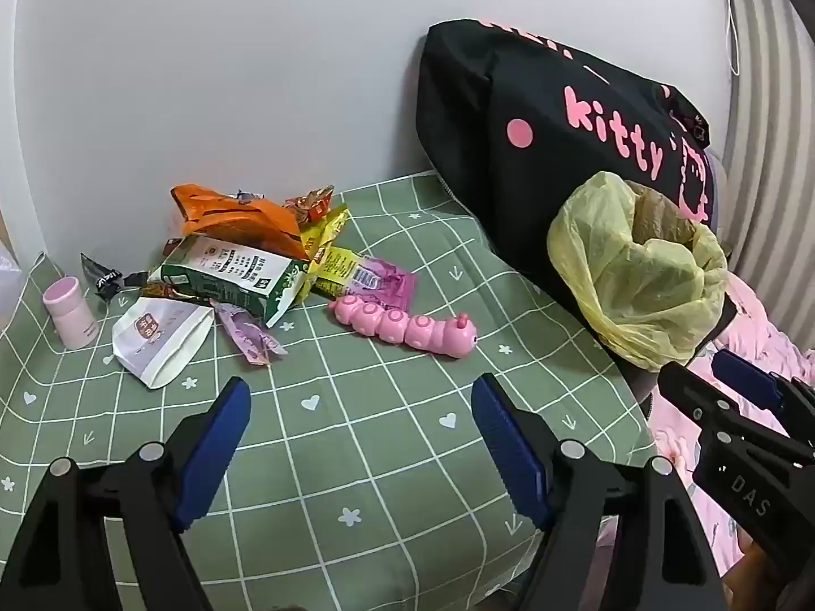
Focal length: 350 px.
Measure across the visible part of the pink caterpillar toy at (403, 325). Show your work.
Physical size ≈ 13.2 cm
Endpoints: (335, 314), (476, 338)
Apparent size = √((476 − 335)² + (338 − 314)²) = 143 px
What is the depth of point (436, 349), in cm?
29.9
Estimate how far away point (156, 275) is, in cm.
32.2
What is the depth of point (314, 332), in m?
0.329
